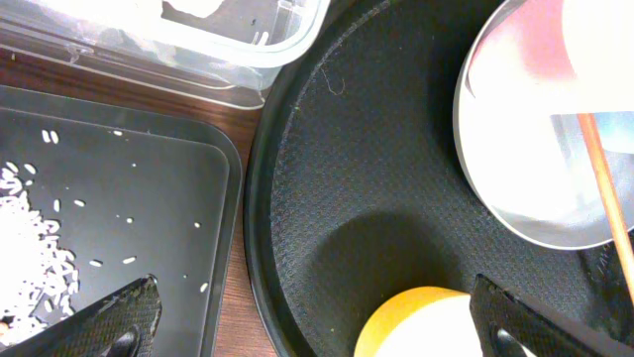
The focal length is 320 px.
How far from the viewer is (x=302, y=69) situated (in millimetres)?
196

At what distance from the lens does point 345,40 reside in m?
0.206

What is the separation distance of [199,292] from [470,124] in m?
0.209

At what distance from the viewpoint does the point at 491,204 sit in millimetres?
230

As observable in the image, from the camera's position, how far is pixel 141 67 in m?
0.184

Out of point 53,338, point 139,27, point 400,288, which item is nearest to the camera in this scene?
point 53,338

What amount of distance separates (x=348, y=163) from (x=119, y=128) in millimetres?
139

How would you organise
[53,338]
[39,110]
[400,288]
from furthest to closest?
1. [400,288]
2. [39,110]
3. [53,338]

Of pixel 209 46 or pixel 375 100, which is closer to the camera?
pixel 209 46

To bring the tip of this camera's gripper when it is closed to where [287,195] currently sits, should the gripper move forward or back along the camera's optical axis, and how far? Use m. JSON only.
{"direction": "forward", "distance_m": 0.110}

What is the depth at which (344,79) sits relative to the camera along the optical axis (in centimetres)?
20.8

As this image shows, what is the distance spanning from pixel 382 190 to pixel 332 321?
0.094 metres

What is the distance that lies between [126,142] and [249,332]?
0.139 m

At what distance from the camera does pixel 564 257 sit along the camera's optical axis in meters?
0.246

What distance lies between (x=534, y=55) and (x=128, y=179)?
22.5 centimetres

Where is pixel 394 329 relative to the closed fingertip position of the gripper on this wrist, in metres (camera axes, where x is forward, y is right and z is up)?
(0.090, 0.045, -0.053)

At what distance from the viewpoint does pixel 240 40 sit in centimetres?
19.0

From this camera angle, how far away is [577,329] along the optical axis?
0.062 m

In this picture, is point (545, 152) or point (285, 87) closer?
point (285, 87)

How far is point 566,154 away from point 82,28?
0.326 metres

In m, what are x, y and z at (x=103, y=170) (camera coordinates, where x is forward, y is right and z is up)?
(0.184, -0.124, 0.005)

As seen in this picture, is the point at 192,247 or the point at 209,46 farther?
the point at 192,247

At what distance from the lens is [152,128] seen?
18.8 cm

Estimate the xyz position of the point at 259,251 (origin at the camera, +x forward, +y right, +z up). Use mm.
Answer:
(194, -36, -43)

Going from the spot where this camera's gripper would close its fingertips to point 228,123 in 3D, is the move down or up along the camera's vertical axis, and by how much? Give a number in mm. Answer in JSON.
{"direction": "up", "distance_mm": 68}

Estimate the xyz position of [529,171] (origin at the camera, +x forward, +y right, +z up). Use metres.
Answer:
(0.234, 0.155, 0.006)

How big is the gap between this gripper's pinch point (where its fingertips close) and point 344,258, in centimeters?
12.2
